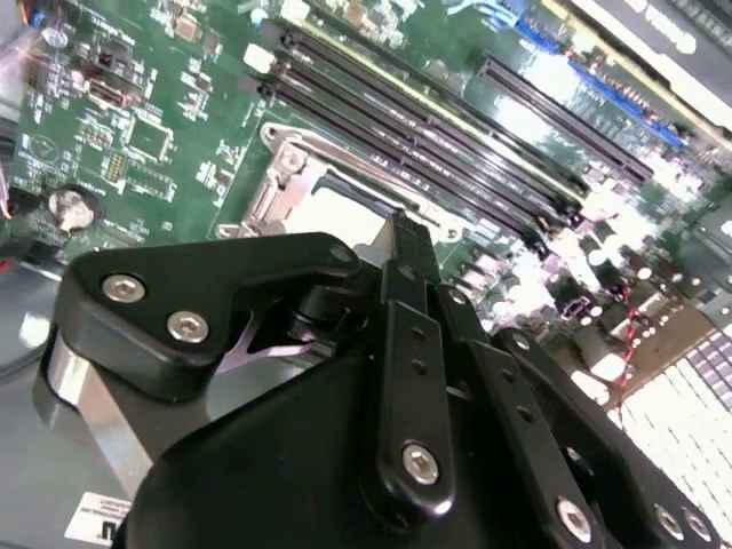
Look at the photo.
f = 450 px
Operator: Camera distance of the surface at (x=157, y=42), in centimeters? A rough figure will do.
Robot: Along the camera's viewing axis, the surface at (x=157, y=42) is 17 cm out.
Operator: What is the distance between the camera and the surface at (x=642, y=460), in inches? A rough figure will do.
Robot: Seen from the camera, the surface at (x=642, y=460) lies at a depth of 4 in.
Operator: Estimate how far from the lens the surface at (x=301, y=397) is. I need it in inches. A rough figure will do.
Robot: The camera is separated from the surface at (x=301, y=397) by 3 in.
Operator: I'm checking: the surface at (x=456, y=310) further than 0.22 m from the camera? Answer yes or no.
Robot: no
